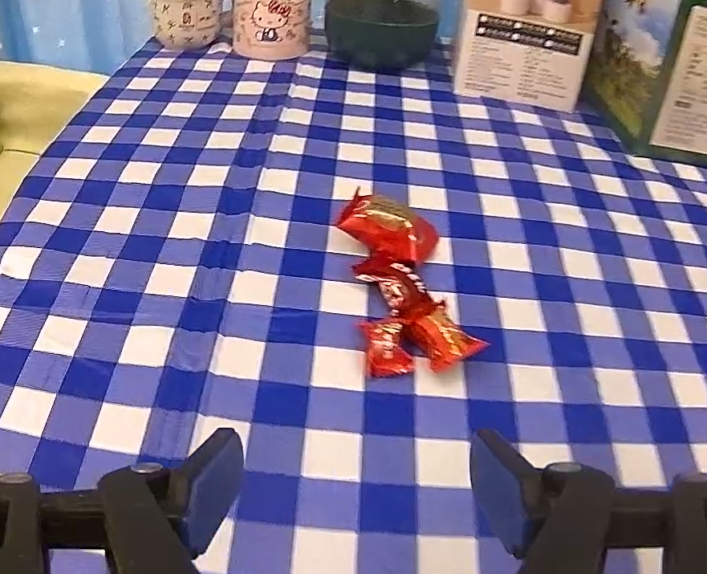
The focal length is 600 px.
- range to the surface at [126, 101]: 20 inches
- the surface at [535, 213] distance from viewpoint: 17 inches
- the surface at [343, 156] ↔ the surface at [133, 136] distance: 7 inches
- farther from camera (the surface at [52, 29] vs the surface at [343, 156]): the surface at [52, 29]
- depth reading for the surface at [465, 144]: 20 inches
